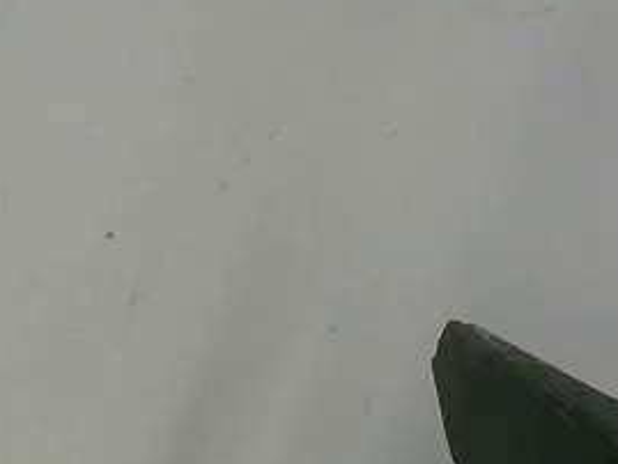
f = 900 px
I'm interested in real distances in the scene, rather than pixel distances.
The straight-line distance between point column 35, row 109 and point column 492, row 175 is 0.23 metres.
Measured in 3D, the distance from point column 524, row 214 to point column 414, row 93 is 0.07 metres.
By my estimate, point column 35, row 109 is 0.45 metres from the camera.
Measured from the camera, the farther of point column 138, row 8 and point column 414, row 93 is point column 138, row 8.
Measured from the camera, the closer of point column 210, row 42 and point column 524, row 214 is point column 524, row 214.
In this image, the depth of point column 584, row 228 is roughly 0.35 metres.
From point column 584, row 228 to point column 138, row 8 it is 0.25 metres.
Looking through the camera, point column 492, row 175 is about 0.36 metres away.
